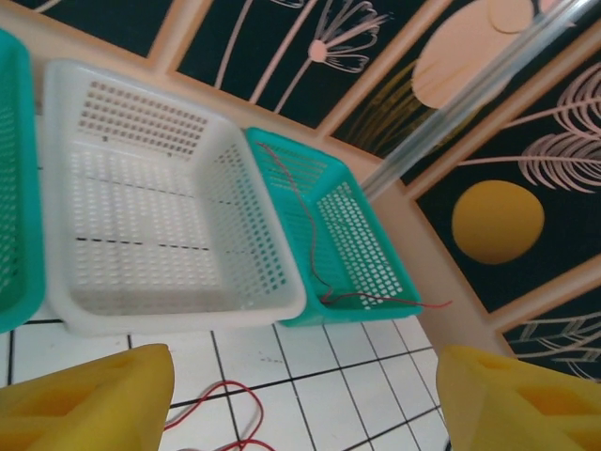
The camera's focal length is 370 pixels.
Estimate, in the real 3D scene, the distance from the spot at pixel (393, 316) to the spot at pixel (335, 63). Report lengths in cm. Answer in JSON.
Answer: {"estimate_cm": 43.7}
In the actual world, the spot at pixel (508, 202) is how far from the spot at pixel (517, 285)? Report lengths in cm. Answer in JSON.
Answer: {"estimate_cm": 16.8}
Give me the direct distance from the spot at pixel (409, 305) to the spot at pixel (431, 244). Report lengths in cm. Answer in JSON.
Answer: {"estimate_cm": 30.1}
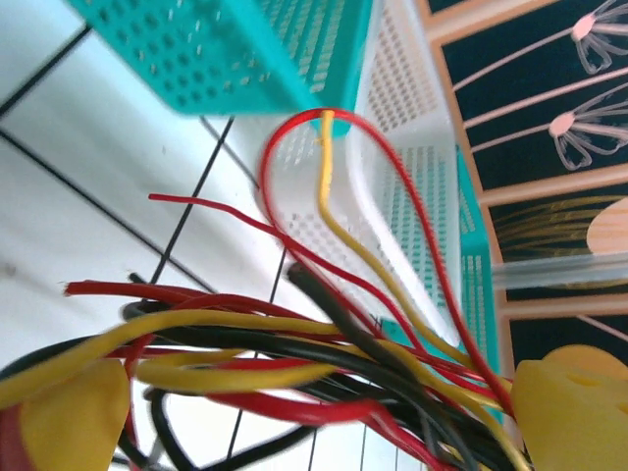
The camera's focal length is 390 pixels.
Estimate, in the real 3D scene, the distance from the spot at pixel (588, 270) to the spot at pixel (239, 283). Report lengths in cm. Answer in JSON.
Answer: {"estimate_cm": 83.9}
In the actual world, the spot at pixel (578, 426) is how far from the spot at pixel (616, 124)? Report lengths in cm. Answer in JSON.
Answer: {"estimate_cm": 67.9}
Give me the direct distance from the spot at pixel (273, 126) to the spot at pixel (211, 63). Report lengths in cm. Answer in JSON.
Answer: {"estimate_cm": 15.1}
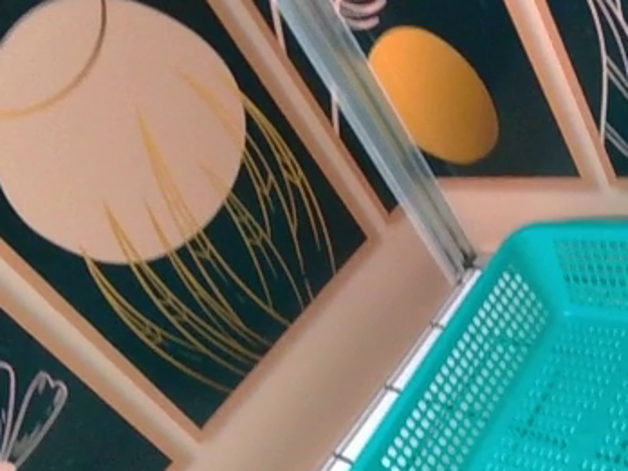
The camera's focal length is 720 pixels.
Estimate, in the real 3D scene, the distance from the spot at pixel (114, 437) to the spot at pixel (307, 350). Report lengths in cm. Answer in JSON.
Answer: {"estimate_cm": 24.0}
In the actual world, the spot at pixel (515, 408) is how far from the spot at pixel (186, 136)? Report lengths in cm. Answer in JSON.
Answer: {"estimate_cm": 43.3}
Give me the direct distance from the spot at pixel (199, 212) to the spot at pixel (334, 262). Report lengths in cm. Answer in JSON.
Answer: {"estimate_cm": 18.7}
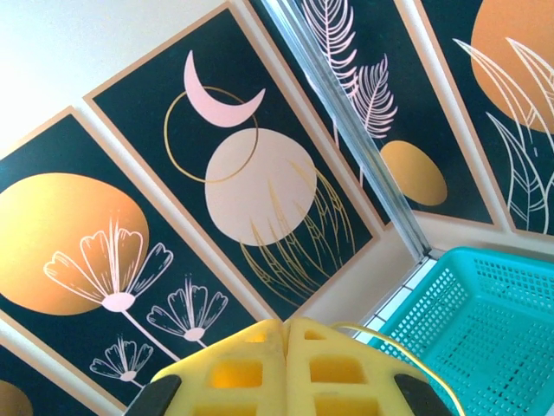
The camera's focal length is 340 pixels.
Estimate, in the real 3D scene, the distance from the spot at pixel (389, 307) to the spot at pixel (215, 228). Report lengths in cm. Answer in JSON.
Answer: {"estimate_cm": 44.8}
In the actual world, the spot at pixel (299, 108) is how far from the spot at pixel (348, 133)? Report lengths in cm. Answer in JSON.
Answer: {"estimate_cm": 12.8}
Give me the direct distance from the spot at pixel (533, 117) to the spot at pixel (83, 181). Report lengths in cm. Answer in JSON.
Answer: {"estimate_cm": 70.6}
